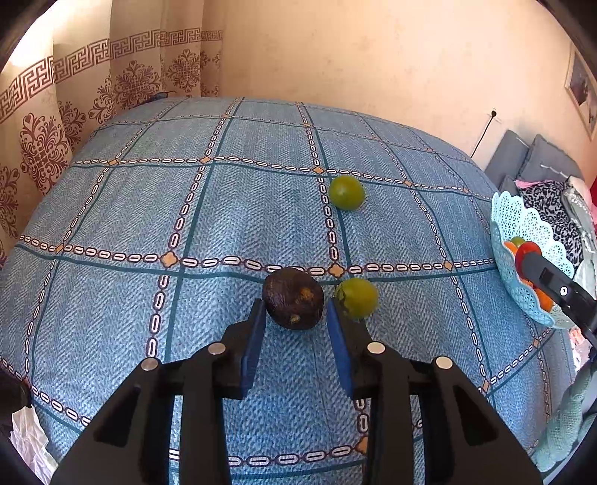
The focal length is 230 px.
What distance is the blue checked cloth @ [231, 208] from the camera at?
=> ~19.0 cm.
Is it more than 6 cm from the camera to the dark wrinkled fruit @ [293, 298]? True or false?
=> True.
Give me the depth of the spot at pixel [186, 96].
=> ~54.6 cm.
Camera-to-spot at pixel [403, 148] range?
=> ~35.5 cm.
Give me the range from the camera to the green fruit @ [358, 296].
=> ~13.9 cm.
